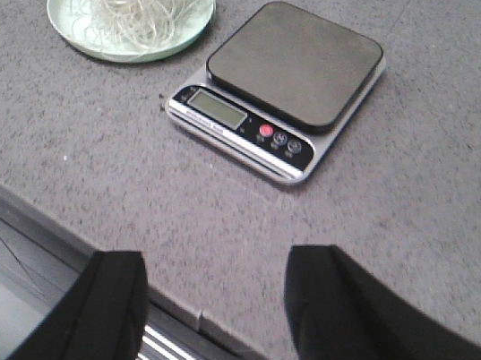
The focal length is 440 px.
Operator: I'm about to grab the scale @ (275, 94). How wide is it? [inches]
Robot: 5.6
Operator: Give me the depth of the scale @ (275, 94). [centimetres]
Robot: 40.2
